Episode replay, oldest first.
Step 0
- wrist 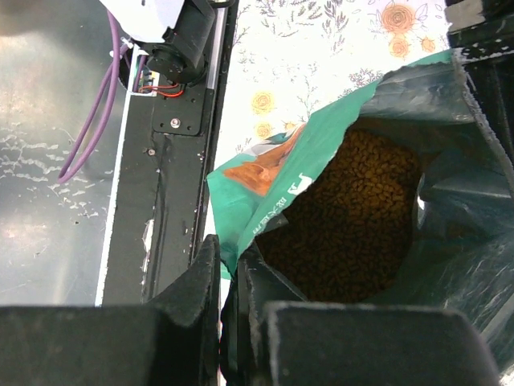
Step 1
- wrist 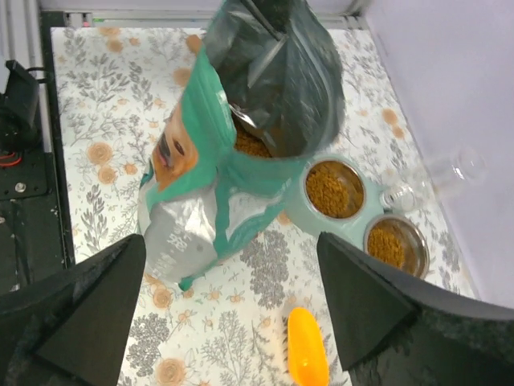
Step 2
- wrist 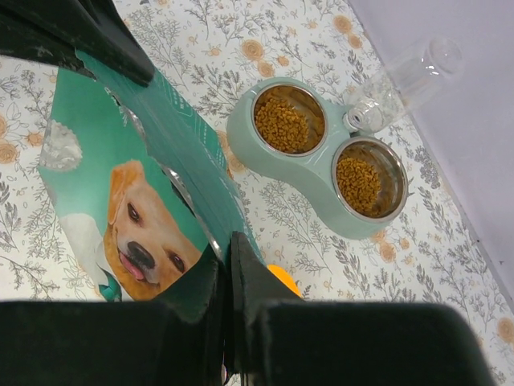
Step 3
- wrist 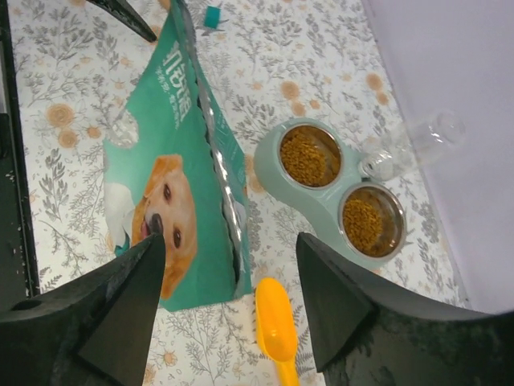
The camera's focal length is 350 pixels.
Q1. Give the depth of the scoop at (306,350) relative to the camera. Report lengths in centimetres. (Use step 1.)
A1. 53.4 centimeters

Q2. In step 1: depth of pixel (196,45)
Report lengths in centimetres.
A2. 67.8 centimeters

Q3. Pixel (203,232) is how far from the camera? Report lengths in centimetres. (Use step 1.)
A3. 31.9 centimeters

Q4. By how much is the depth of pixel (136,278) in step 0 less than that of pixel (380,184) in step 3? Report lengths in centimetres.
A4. 12.8 centimeters

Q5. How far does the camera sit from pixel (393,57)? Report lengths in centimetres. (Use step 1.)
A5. 83.2 centimeters

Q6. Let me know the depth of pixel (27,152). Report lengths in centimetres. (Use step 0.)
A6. 49.9 centimeters

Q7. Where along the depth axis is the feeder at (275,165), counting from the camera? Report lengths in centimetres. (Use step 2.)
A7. 50.8 centimeters

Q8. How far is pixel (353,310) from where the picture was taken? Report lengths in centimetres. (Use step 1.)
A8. 10.8 centimeters

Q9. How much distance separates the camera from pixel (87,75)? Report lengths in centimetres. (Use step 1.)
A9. 59.2 centimeters

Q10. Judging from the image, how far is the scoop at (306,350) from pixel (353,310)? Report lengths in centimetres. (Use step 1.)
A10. 47.4 centimeters

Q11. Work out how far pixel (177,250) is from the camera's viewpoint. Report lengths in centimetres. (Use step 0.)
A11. 48.7 centimeters

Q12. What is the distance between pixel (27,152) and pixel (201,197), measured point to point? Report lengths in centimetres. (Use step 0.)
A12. 27.7 centimeters

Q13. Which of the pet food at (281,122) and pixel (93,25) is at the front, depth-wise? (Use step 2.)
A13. Pixel (93,25)

